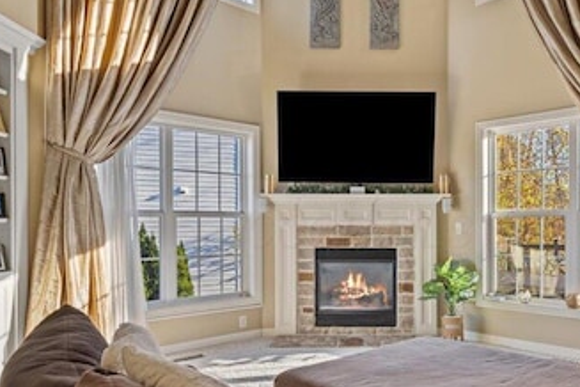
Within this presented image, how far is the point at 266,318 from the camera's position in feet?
18.5

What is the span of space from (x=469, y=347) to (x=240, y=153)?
11.2 ft

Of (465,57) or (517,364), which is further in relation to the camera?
(465,57)

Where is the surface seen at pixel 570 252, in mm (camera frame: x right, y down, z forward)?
(2466, 523, 4604)

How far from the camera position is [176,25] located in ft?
15.6

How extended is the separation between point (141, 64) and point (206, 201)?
1.48 m

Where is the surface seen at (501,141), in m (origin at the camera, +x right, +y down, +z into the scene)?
(2.04, -0.50, 5.19)

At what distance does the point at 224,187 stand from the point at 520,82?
118 inches

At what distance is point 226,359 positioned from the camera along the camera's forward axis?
15.6 ft

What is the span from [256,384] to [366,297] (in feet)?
6.04

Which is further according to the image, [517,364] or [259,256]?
[259,256]

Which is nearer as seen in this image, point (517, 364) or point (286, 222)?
point (517, 364)

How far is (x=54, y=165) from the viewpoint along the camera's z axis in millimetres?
4262

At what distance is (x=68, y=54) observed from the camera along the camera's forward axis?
440cm

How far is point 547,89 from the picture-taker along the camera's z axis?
4.70m

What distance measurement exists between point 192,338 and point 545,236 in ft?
11.1

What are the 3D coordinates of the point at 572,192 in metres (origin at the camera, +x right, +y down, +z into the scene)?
(2.48, -0.01, 4.63)

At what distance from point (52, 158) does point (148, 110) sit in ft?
2.62

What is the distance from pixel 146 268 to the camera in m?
5.16

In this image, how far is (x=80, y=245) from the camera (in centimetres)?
424

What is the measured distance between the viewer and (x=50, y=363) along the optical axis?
53.3 inches
